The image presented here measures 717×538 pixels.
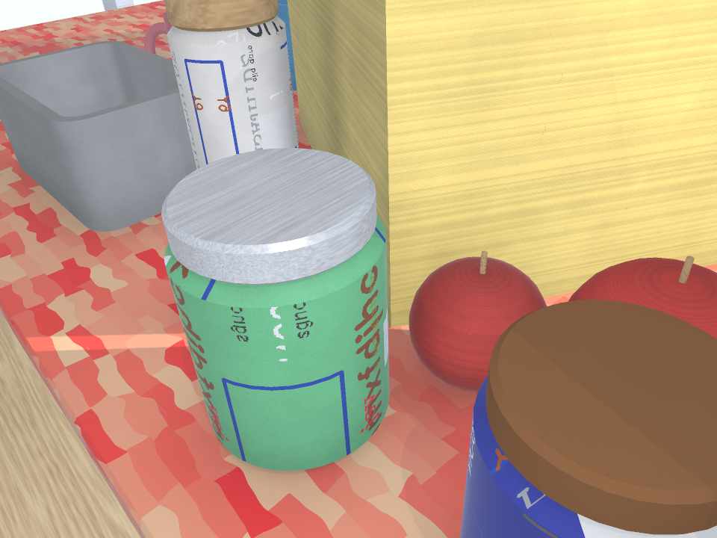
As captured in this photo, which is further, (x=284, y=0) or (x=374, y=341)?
(x=284, y=0)

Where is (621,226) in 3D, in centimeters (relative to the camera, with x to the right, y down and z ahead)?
(13.7, -2.2, 30.4)

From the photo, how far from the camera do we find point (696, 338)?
15.2 cm

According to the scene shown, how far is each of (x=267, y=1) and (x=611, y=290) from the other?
219 millimetres

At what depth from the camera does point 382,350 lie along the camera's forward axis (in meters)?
0.226

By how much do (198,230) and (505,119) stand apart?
14.3 centimetres

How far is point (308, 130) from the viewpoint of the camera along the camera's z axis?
49.3 centimetres

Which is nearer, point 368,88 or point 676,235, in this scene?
point 368,88

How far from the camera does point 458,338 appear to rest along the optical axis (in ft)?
0.770

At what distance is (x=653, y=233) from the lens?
0.312 metres

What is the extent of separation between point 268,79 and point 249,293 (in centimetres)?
17.3

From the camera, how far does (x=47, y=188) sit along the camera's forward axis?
445mm

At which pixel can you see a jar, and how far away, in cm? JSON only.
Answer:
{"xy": [232, 76], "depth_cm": 30.5}

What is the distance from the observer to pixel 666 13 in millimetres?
242

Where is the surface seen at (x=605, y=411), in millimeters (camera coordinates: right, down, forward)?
(57, 33, 135)

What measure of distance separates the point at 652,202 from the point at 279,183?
0.201 meters

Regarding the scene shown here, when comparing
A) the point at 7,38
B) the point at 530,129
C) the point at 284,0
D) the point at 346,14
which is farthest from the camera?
the point at 7,38

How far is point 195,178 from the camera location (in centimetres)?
21.2
